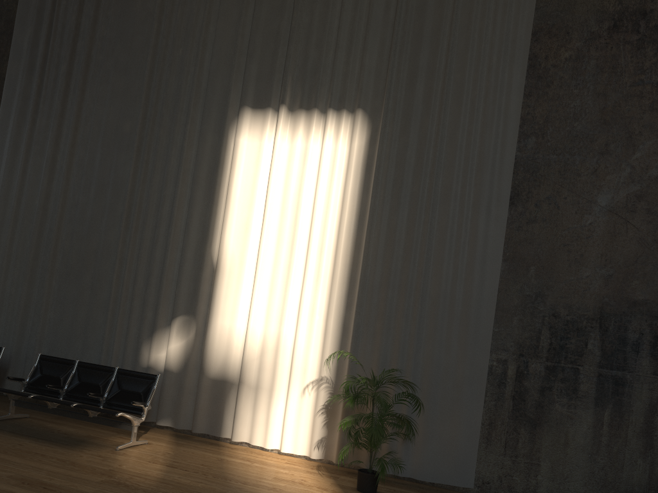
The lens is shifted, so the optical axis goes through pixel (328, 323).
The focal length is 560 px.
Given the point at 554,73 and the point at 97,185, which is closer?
the point at 554,73

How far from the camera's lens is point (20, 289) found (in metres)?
8.44

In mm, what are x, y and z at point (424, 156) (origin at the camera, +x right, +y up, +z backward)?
(1144, 1998, -6771)

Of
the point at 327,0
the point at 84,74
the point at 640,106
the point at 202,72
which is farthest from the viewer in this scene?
the point at 84,74

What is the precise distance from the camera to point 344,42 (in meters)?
7.19

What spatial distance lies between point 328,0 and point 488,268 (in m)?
4.07

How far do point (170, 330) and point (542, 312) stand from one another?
4.70 m

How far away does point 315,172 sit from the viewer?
23.8 ft

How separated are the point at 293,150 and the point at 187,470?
163 inches

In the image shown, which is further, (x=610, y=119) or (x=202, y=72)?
(x=202, y=72)

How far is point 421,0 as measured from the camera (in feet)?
22.8

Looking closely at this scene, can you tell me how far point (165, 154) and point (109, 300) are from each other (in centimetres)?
218

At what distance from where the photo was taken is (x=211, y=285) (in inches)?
298

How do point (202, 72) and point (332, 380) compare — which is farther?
point (202, 72)

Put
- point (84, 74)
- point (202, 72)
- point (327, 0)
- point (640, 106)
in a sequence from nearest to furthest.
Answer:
point (640, 106)
point (327, 0)
point (202, 72)
point (84, 74)

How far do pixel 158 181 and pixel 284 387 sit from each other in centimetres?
340

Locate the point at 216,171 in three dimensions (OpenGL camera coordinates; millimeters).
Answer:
(-1499, 2031, -7550)

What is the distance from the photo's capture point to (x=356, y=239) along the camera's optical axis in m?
6.99

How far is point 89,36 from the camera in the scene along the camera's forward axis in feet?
27.2

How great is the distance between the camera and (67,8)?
853 cm

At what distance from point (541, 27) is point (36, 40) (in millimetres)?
7335

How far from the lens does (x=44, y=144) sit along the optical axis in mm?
8492

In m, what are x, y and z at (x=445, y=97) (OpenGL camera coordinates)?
(1.39, 2.70, -6.74)
